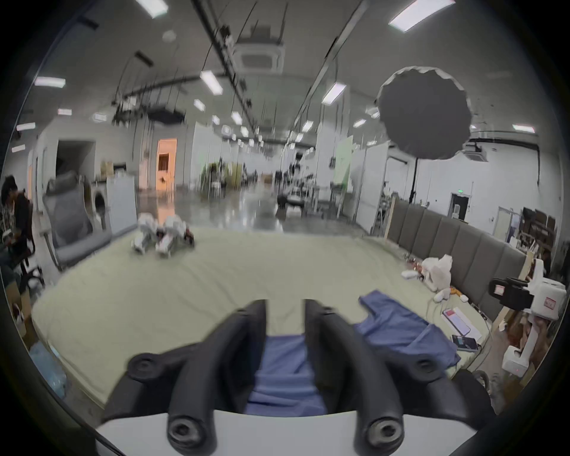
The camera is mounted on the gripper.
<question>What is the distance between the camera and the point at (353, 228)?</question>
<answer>Around 3324mm</answer>
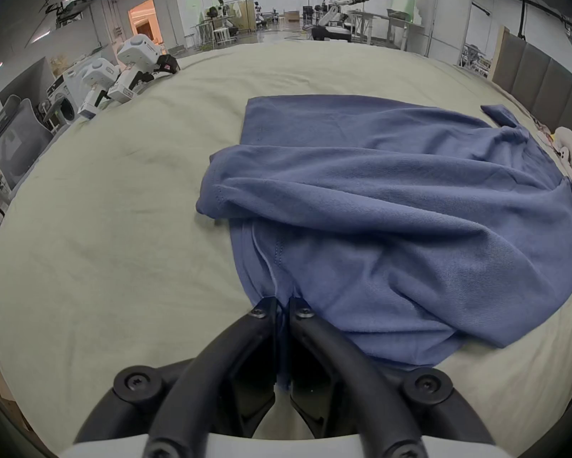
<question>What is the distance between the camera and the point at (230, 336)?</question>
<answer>Around 71mm</answer>
